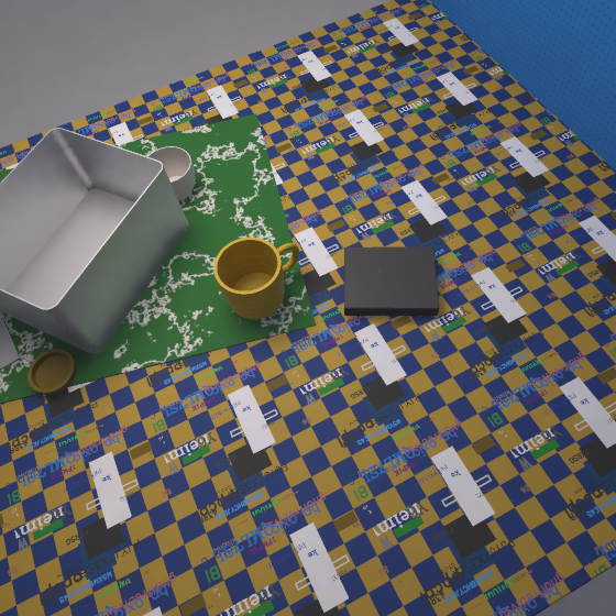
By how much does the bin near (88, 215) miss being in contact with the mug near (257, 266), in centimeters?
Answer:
11.1 centimeters
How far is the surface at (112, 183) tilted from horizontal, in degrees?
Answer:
90°
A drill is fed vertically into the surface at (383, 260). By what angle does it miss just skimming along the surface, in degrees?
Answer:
90°
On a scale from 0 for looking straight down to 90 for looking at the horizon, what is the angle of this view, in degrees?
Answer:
29°
